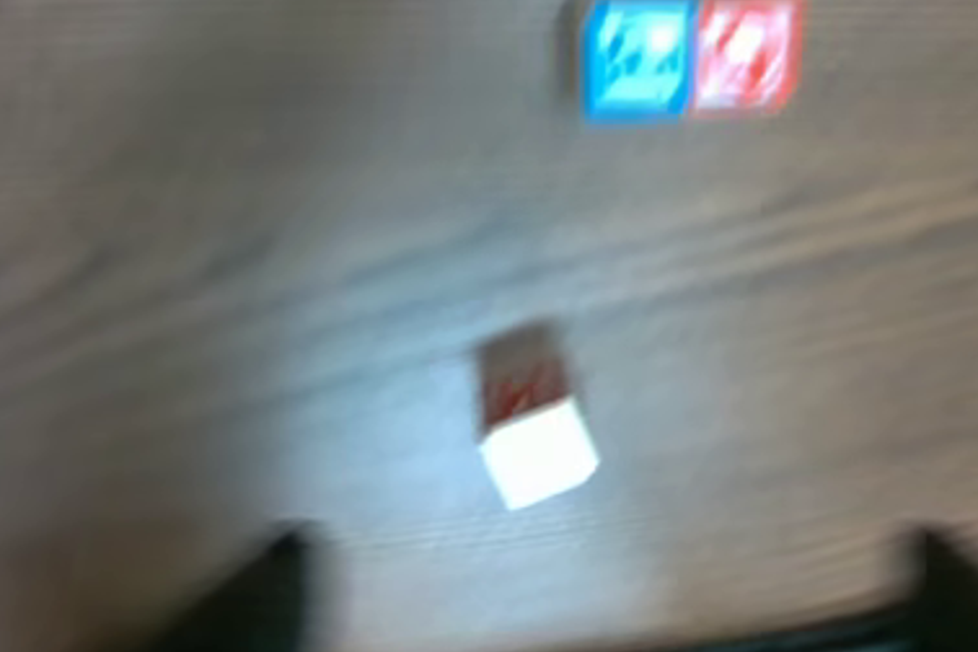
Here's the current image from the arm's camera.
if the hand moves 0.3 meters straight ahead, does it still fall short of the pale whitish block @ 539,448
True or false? false
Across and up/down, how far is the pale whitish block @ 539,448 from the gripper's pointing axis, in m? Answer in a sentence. The gripper should go 0.019 meters to the left and 0.101 meters down.
